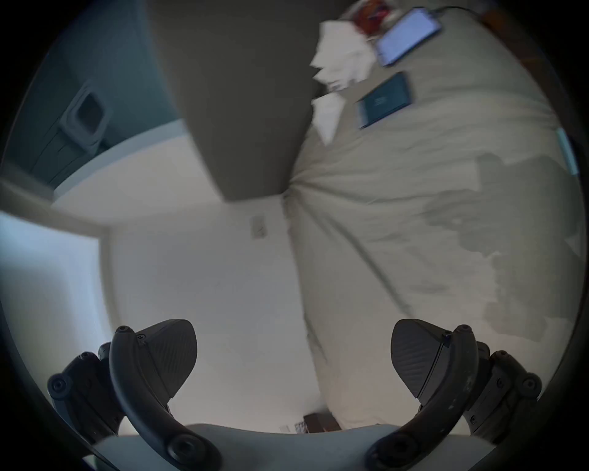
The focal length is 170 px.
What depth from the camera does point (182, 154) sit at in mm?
677

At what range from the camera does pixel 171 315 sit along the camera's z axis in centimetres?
115.5

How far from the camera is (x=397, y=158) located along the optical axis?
0.906 feet

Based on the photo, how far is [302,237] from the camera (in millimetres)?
1063

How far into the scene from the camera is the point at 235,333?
4.076 feet

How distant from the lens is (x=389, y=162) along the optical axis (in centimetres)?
29.9

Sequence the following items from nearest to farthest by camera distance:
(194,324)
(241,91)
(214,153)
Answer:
(241,91) → (214,153) → (194,324)

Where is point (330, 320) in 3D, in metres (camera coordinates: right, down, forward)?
(0.179, 0.424, 0.795)

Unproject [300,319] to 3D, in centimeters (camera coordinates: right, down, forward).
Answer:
(5.1, 70.3, 135.9)

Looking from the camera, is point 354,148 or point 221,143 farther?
point 221,143

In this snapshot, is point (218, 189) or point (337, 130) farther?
point (218, 189)

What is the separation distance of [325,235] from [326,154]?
1.027 feet

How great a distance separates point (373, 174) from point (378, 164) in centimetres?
3.0

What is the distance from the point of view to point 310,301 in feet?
3.716

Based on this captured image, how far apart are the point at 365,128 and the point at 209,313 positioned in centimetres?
153.1

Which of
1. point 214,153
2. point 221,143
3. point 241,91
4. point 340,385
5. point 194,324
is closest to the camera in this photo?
point 241,91

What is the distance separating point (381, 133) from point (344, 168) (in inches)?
7.02

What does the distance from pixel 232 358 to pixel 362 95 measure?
1.781m

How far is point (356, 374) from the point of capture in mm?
561

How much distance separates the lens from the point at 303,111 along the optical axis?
535 mm

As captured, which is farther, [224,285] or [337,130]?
[224,285]

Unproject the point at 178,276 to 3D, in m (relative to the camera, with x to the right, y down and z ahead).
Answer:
(-0.973, 0.337, 1.225)

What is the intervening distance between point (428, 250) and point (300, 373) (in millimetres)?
1618
